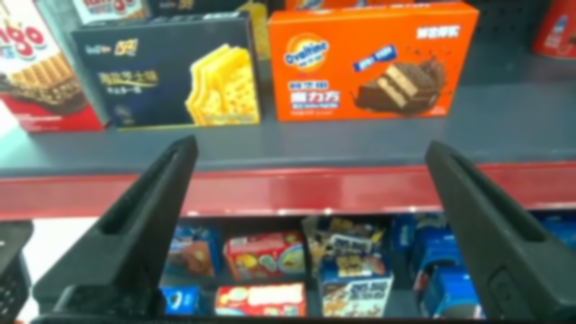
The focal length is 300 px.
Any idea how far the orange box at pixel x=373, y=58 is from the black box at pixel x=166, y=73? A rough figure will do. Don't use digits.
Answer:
nineteen centimetres
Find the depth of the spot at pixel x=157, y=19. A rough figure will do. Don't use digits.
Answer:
twenty-seven centimetres
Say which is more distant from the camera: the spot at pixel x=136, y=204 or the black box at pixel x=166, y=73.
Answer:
the black box at pixel x=166, y=73
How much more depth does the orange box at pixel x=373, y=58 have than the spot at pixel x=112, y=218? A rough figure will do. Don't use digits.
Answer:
nineteen centimetres
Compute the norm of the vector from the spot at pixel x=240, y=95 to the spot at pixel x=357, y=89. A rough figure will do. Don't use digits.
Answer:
twelve centimetres
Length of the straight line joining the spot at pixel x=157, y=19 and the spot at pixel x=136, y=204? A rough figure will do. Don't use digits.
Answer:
twenty-four centimetres
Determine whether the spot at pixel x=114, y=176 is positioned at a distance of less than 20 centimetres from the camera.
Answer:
no
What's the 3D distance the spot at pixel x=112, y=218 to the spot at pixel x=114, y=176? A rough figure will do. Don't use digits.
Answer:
twenty-two centimetres
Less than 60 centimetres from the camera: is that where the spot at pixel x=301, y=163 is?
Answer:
yes
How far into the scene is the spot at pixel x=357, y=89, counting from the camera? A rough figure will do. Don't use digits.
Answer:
twenty-nine centimetres
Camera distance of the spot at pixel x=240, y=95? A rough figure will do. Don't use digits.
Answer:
twenty-nine centimetres
